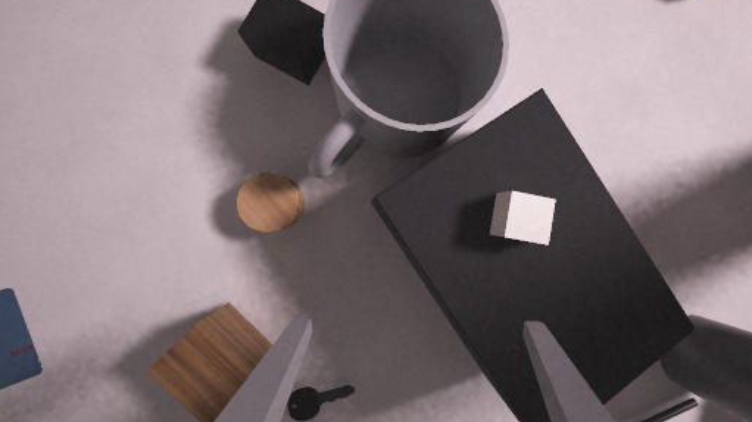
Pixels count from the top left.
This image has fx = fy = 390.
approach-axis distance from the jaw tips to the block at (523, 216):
4 cm
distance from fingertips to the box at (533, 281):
7 cm
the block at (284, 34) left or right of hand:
Left
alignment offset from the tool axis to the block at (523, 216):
4 cm right and 2 cm up
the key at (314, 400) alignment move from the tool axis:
7 cm left and 12 cm down
